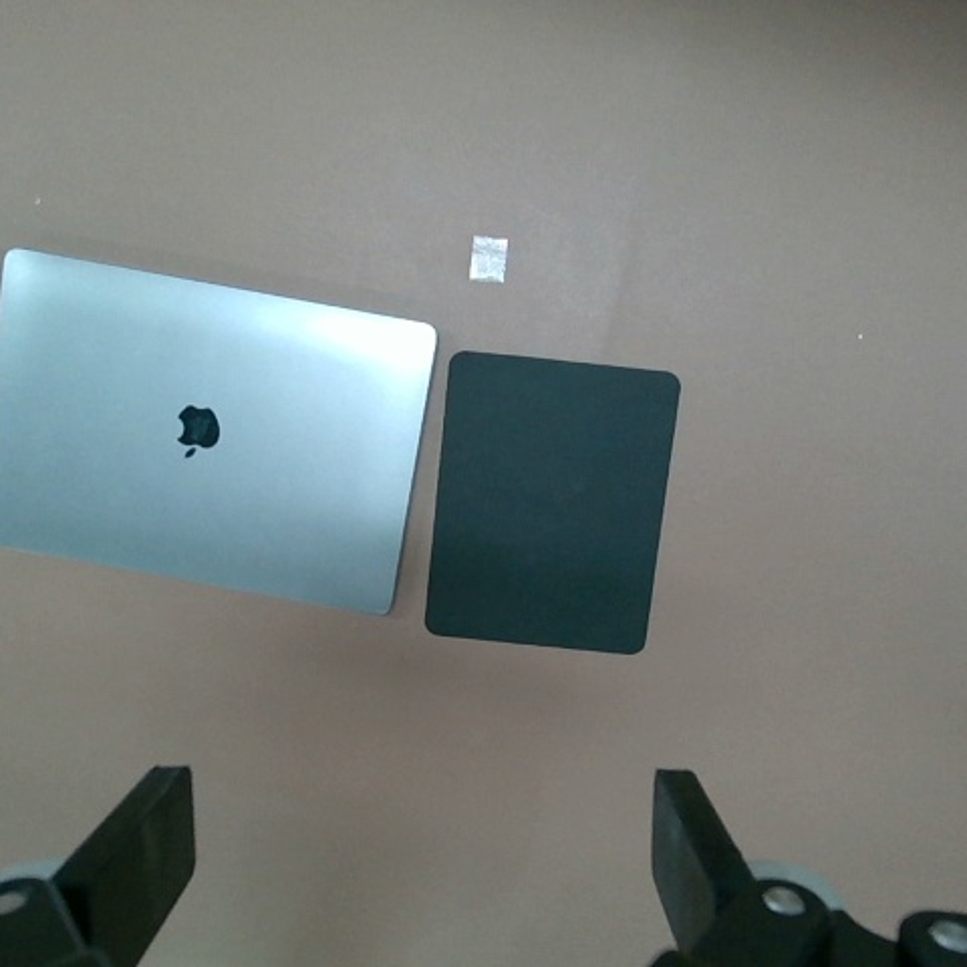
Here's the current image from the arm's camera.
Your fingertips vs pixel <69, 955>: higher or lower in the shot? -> higher
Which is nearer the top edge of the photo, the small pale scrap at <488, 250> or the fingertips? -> the small pale scrap at <488, 250>
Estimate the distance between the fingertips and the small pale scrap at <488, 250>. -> ~0.438 meters
